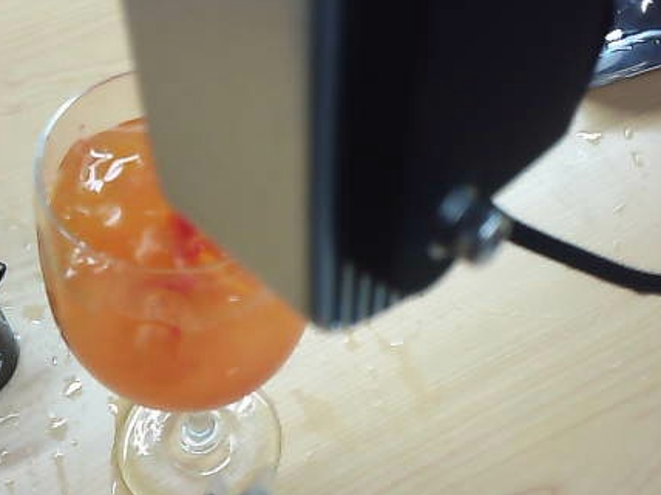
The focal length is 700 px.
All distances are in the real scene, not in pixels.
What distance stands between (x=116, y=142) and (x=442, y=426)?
22.9cm

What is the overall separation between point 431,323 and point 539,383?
0.201ft

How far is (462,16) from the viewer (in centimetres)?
4.5

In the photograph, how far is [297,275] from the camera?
6.2 centimetres

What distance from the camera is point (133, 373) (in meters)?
0.18

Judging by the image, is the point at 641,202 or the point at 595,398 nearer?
the point at 595,398

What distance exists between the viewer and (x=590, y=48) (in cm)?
6.3

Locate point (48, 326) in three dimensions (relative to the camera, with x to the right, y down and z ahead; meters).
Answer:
(-0.143, 0.040, 0.348)

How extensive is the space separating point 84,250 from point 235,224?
0.10 meters

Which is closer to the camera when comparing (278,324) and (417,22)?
(417,22)

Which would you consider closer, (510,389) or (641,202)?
(510,389)

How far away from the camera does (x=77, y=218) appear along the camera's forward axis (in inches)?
6.62

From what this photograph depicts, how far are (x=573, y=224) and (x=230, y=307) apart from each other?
31.5 cm

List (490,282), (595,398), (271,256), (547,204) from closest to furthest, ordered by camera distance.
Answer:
1. (271,256)
2. (595,398)
3. (490,282)
4. (547,204)

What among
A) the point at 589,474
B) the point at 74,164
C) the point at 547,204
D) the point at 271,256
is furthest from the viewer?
the point at 547,204

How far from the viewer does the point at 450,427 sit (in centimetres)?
34.6

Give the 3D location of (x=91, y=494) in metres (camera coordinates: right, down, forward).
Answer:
(-0.106, 0.109, 0.306)

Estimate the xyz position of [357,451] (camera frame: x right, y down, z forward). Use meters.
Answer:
(0.013, 0.096, 0.333)

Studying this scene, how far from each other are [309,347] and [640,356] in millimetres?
176

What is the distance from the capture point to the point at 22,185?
395 millimetres

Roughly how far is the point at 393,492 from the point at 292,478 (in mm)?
46

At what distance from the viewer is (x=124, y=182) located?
17.5 centimetres

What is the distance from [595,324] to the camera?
39.1cm
